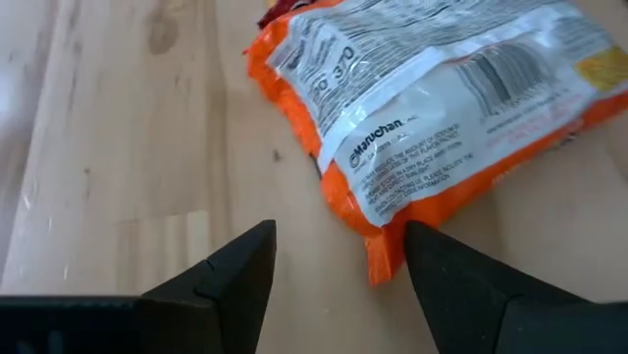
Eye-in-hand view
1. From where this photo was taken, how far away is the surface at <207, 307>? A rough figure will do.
0.05 m
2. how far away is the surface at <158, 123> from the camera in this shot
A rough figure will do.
0.16 m
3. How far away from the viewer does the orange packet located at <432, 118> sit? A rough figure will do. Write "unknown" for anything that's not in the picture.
0.10 m
